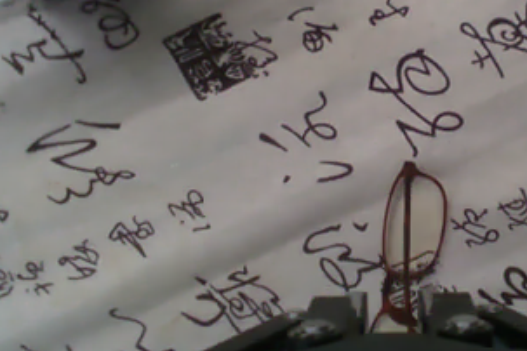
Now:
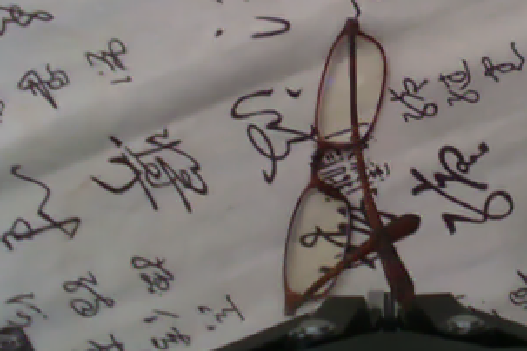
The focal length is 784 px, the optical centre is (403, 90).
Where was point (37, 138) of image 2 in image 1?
[130, 282]
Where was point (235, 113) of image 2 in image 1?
[308, 248]
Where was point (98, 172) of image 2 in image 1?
[187, 308]
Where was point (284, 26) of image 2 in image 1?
[346, 170]
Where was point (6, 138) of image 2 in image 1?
[102, 284]
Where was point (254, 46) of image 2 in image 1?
[320, 189]
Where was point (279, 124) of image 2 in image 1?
[349, 255]
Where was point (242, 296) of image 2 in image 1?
out of view
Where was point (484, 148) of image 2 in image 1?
out of view
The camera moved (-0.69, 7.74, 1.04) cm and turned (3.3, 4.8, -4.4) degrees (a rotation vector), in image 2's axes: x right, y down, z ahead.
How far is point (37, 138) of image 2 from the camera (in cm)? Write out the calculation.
In image 1: (130, 282)
Lens distortion: small
With the camera's turn undone = (130, 282) rotated by (-3.3, -4.8, 4.4) degrees = (32, 313)
Shift in y = 313 - 138 = 175 px
Pixels from centre = 313 - 90 = 223 px
Depth = (focal length · move down - pixels from centre · move ahead) / shift = (784 · 7.74 - 223 · 1.04) / 175 = (6068.16 - 231.92) / 175 = 5836.24 / 175 = 33.3 cm
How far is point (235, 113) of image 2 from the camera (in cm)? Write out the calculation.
In image 1: (308, 248)
Lens distortion: small
With the camera's turn undone = (308, 248) rotated by (-3.3, -4.8, 4.4) degrees = (225, 288)
Shift in y = 288 - 113 = 175 px
Pixels from centre = 288 - 90 = 198 px
Depth = (focal length · move down - pixels from centre · move ahead) / shift = (784 · 7.74 - 198 · 1.04) / 175 = (6068.16 - 205.92) / 175 = 5862.24 / 175 = 33.5 cm
